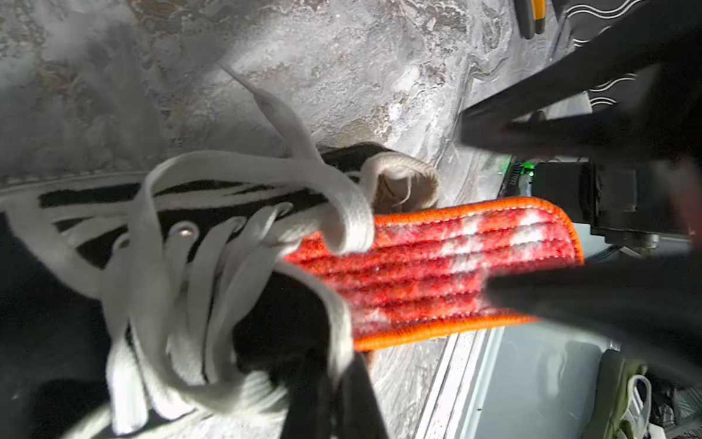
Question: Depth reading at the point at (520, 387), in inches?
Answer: 19.0 in.

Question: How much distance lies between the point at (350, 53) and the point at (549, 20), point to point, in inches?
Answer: 16.1 in.

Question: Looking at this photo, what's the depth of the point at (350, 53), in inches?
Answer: 9.9 in.

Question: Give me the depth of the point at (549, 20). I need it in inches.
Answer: 20.3 in.

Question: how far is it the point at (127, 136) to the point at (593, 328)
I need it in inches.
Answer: 7.5 in.

